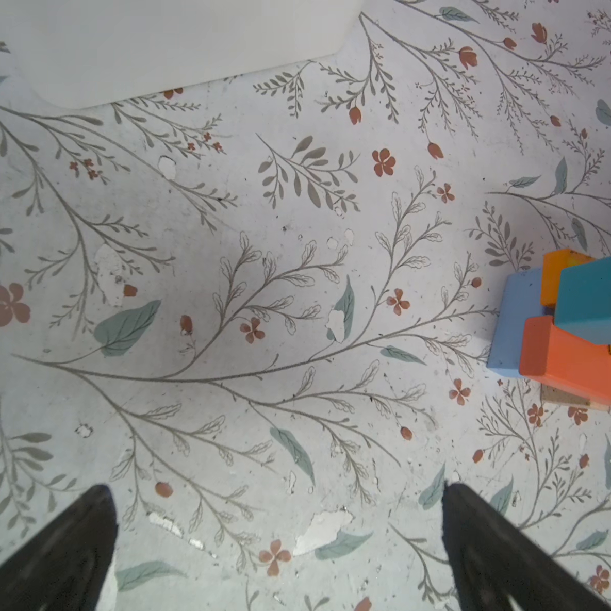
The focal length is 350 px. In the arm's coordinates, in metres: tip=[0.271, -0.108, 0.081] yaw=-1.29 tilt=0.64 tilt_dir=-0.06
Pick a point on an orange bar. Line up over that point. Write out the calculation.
Orange bar: pixel (564, 362)
Spot straight below the gripper: (239, 439)
Offset right in the image ≈ 0.154 m
Offset up in the image ≈ 0.035 m
Image right, in the arm's axes = (cos(yaw), sin(yaw)) = (cos(-1.29), sin(-1.29)) = (0.277, -0.961)
Image up, in the arm's axes = (-sin(yaw), cos(yaw)) = (0.961, 0.277)
Move = offset right × image right + offset up × image up = 0.154 × (0.277, -0.961) + 0.035 × (0.961, 0.277) = (0.076, -0.138) m
Target = tip + move = (0.271, -0.108) + (0.076, -0.138) = (0.347, -0.246) m
Distance to move = √(0.076² + (-0.138)²) = 0.158 m
Already lined up (within 0.02 m)? 0.158 ≥ 0.02, so no
